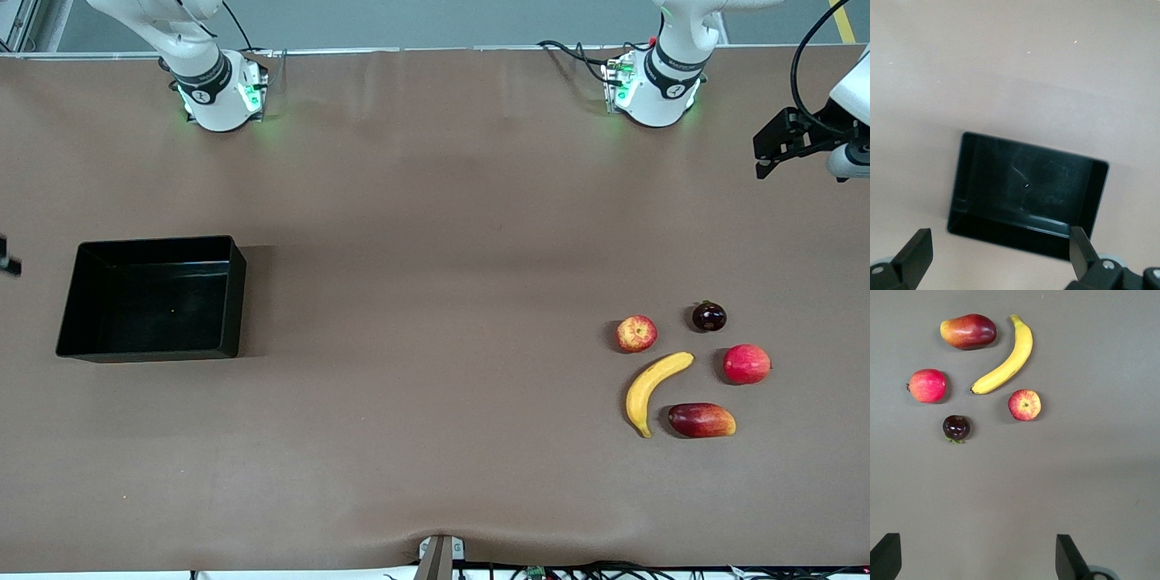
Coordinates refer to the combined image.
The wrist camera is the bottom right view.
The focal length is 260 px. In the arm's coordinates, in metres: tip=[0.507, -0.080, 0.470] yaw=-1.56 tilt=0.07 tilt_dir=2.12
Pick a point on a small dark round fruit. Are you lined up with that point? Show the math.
Small dark round fruit: pixel (955, 427)
Going straight down, the gripper lands at: (1003, 448)
Offset right in the picture ≈ -0.101 m
Offset up in the picture ≈ 0.055 m
Picture right, in the arm's axes = (cos(yaw), sin(yaw)) = (cos(-1.56), sin(-1.56)) = (0.011, -1.000)
Picture up, in the arm's axes = (-sin(yaw), cos(yaw)) = (1.000, 0.011)
Move = offset right × picture right + offset up × picture up = -0.101 × (0.011, -1.000) + 0.055 × (1.000, 0.011) = (0.054, 0.102) m
Target = tip + move = (0.507, -0.080) + (0.054, 0.102) = (0.561, 0.022) m
Distance to move = √(0.054² + 0.102²) = 0.115 m
Lined up (within 0.02 m)? 0.115 ≥ 0.02, so no
